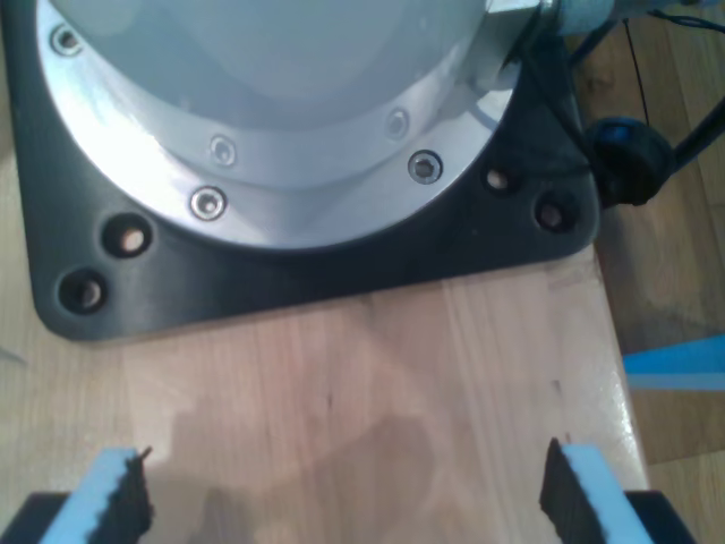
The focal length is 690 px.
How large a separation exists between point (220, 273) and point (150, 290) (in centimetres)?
1.8

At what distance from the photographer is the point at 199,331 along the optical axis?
181mm

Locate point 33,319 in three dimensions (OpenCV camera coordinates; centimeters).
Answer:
(-8.5, 1.1, 17.9)

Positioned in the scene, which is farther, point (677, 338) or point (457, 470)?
point (677, 338)

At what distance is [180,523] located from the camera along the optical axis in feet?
0.57

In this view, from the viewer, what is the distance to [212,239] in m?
0.17

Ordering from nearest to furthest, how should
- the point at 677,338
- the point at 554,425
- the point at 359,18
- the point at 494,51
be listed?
the point at 359,18, the point at 494,51, the point at 554,425, the point at 677,338

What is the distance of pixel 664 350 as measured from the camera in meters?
0.97

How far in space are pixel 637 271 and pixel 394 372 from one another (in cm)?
94.0

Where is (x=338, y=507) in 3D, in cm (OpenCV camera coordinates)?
(-0.7, 5.9, 17.7)

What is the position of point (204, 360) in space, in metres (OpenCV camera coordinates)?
(-0.041, 0.022, 0.180)

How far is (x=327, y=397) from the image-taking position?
181mm

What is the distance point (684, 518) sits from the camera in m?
0.97

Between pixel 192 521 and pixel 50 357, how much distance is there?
5.5 centimetres

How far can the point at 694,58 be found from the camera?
110.4 centimetres

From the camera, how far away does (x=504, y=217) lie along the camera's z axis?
0.610 ft

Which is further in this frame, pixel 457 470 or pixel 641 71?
pixel 641 71

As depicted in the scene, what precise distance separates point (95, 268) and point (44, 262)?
1.3 centimetres

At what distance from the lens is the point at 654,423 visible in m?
0.98

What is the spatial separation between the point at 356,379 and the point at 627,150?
9.3cm

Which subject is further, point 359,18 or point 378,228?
point 378,228

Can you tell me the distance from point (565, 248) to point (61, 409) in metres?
0.14

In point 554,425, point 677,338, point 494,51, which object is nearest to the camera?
point 494,51
